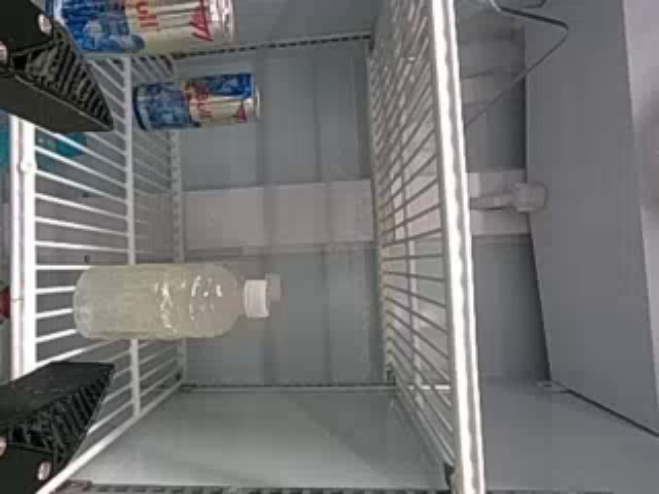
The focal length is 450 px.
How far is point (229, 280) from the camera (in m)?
0.357
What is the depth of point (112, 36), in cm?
33.1
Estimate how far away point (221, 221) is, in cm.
62.3
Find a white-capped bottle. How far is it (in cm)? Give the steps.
Pixel: (143, 301)
Edges: (75, 301), (268, 301)
Size in pixels = 268 − 75 = 193 px
Physical size ≈ 14.8 cm
Depth = focal length × physical size ÷ size in pixels = 450 × 14.8 ÷ 193 = 34.5 cm
